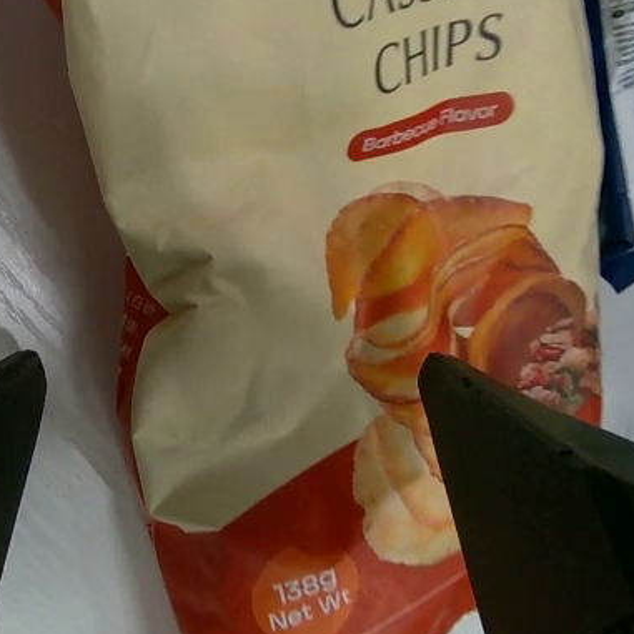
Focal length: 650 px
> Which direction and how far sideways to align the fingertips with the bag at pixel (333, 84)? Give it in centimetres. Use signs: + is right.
+2.1
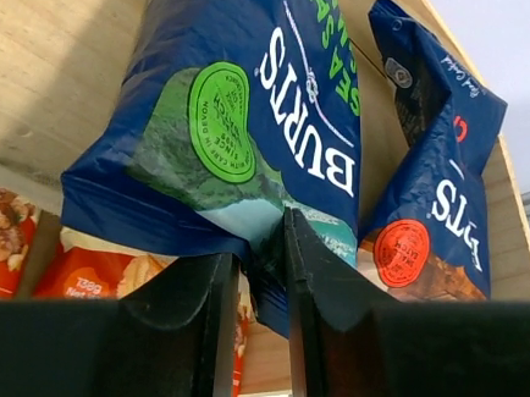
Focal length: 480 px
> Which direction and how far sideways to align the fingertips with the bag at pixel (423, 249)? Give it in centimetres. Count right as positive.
+6.8
